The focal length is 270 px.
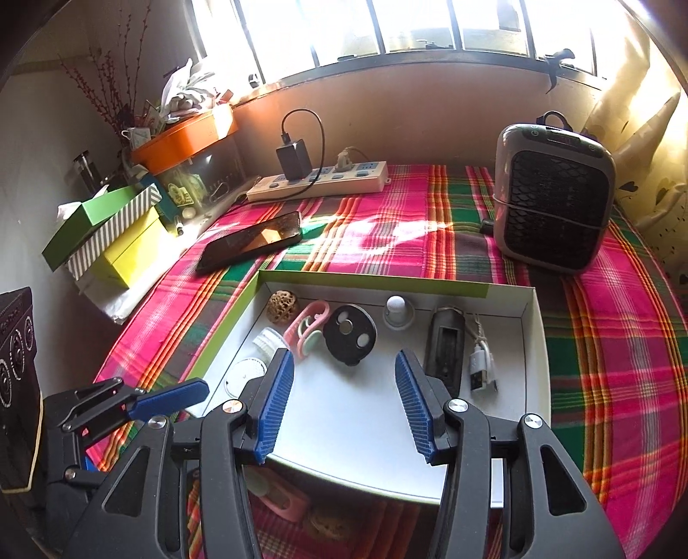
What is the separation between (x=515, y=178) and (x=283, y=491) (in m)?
0.278

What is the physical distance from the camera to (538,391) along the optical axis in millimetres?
121

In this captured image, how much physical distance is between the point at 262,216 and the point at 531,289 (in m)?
0.400

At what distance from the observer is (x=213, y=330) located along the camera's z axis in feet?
0.833

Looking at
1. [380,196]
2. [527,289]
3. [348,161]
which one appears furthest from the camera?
[348,161]

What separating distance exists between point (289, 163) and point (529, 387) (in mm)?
447

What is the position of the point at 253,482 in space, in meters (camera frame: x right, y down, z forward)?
(-0.054, 0.118, 0.123)

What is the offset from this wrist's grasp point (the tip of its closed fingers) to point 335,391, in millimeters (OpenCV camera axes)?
(-6, 37, 51)

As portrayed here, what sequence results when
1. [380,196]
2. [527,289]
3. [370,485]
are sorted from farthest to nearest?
1. [380,196]
2. [527,289]
3. [370,485]

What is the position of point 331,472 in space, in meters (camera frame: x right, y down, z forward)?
(-0.006, 0.116, 0.138)

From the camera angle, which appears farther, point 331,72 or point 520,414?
point 331,72

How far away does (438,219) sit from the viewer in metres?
0.300

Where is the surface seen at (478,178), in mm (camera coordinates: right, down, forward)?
(221, -178, 362)

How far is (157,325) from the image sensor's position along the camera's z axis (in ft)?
0.939

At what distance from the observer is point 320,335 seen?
215mm

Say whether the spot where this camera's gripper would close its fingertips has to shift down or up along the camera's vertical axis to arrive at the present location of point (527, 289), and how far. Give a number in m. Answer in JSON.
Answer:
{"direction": "up", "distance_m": 0.036}

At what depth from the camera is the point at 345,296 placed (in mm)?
229

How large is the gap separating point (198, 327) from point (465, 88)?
21.40 inches

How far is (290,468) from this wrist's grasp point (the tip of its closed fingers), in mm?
67

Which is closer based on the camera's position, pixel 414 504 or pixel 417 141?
pixel 414 504

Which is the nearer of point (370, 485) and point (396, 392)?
point (370, 485)

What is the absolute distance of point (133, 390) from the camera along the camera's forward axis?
0.123 meters

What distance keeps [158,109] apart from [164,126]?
0.055m

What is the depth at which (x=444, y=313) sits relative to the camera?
0.177 metres

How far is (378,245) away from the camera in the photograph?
28.6 cm

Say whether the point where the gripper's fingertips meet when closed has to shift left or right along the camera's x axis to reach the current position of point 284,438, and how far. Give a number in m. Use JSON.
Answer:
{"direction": "left", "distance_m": 0.041}

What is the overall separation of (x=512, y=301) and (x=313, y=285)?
0.167m
